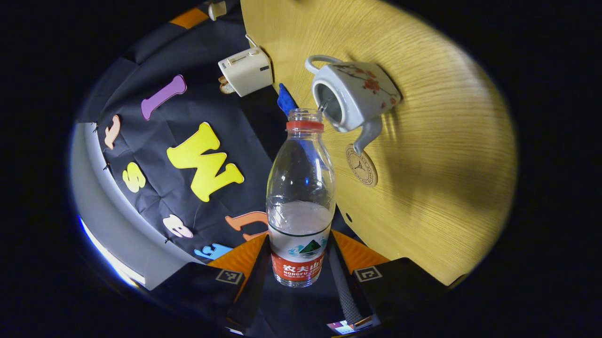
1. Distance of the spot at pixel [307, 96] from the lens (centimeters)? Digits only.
35.7
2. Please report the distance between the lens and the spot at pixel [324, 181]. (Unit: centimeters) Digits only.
10.7
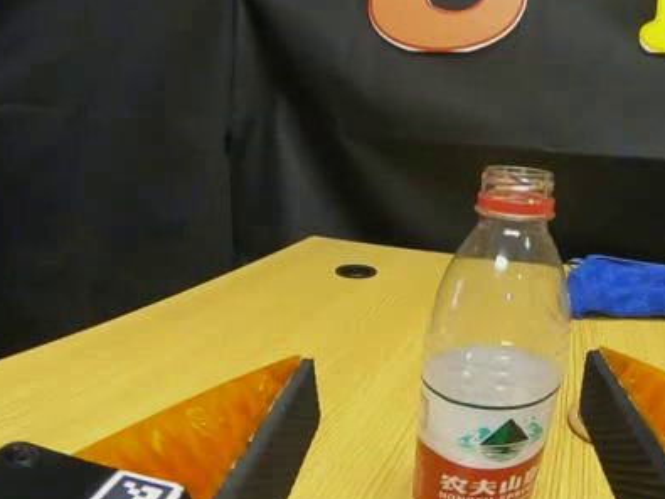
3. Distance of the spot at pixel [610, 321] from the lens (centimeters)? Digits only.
48.7
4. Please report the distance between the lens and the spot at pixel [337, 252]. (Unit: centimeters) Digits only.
76.7
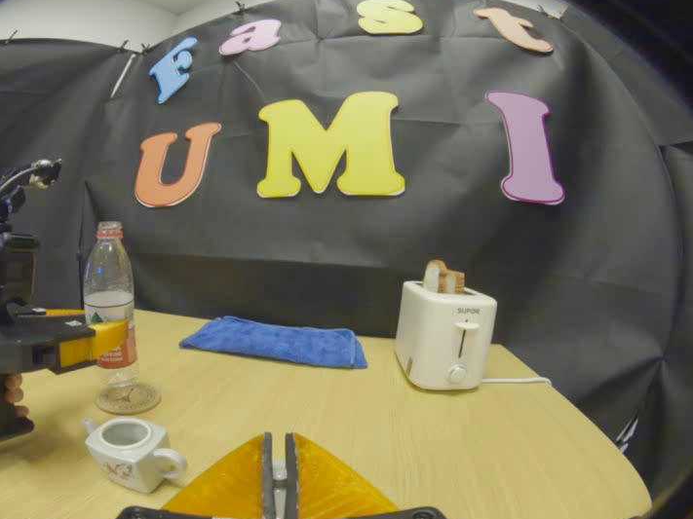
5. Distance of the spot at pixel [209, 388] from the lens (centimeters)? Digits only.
37.6
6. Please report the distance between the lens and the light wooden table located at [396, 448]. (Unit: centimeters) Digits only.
27.4
